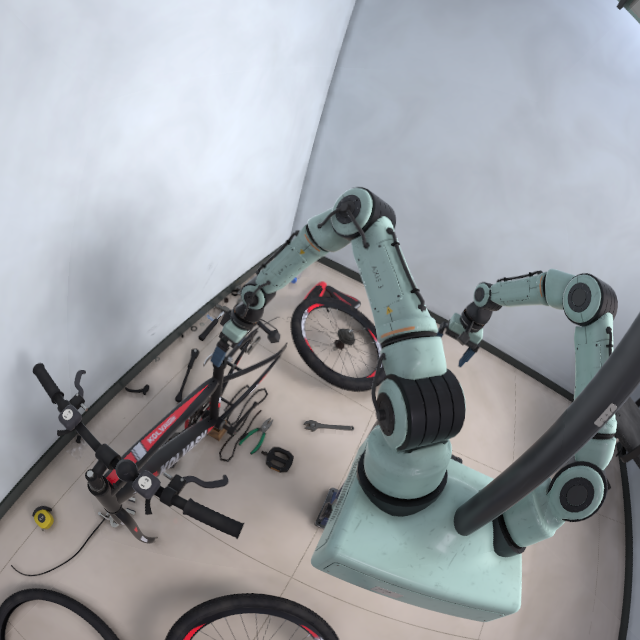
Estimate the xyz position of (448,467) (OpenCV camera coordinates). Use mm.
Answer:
(253, 290, 554)

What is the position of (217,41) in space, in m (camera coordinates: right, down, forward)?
(-0.303, -0.823, 0.666)

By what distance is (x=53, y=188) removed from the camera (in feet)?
1.686

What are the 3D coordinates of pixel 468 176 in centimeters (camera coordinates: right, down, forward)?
(74.4, -71.9, 138.6)

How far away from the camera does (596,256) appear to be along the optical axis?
1249mm

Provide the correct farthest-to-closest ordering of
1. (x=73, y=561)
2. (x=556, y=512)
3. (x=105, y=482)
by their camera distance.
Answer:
(x=73, y=561)
(x=105, y=482)
(x=556, y=512)

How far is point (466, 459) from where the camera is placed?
1285mm

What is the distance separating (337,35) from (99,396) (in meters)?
1.925

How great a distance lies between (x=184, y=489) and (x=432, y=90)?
198.3cm

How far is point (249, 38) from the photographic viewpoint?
75.6 centimetres

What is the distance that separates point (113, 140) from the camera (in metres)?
0.600

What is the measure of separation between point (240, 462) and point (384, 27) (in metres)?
2.038

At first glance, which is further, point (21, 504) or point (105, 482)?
point (21, 504)

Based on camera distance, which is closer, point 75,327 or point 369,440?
point 369,440

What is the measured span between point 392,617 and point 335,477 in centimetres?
59.1

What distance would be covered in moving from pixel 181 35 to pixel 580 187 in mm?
1743

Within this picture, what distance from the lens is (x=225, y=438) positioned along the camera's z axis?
3.653 ft

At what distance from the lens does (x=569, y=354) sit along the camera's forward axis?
161.1 centimetres

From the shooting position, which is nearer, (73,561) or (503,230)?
(73,561)

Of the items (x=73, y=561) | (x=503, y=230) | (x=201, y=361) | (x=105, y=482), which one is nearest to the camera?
(x=105, y=482)

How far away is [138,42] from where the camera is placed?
470mm

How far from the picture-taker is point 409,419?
0.372 metres

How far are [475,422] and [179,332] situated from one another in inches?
59.23
